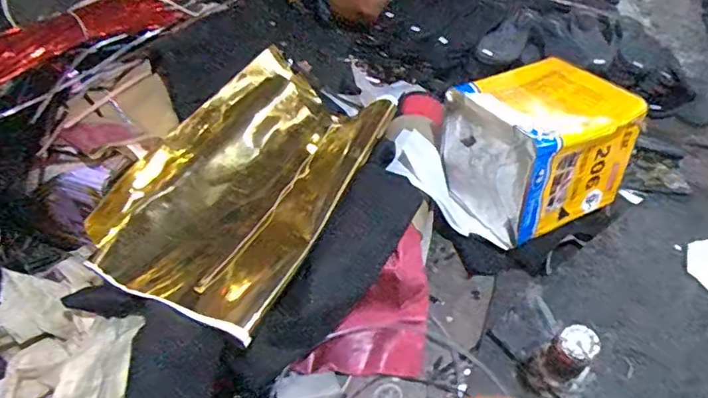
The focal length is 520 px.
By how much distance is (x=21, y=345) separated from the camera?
791mm

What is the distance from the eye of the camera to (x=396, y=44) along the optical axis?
1404 mm

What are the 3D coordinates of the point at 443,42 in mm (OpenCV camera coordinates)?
(237, -415, 1393)

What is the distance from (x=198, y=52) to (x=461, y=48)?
717 millimetres

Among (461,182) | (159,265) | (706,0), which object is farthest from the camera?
(706,0)

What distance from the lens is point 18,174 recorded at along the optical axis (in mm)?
851

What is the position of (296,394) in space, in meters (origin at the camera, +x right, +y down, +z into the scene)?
(-0.088, 0.301, 0.807)

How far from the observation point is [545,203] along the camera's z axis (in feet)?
3.029

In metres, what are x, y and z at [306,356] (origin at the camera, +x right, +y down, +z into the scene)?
(-0.077, 0.255, 0.848)

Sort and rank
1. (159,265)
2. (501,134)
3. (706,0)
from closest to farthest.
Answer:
(159,265) < (501,134) < (706,0)

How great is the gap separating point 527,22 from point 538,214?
0.911 m

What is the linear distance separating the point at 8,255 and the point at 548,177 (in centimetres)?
94.8

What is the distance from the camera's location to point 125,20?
3.158ft

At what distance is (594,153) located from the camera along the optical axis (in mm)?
906

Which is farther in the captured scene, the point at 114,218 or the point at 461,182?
the point at 461,182

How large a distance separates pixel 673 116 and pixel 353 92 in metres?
0.762

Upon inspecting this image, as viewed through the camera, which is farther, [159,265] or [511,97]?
[511,97]

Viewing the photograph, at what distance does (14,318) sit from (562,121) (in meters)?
0.941

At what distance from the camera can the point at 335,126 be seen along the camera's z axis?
43.18 inches

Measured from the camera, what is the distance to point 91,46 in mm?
919

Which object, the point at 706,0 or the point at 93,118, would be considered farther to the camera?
the point at 706,0

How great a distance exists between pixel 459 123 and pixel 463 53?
496 mm

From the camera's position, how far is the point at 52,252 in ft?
3.105
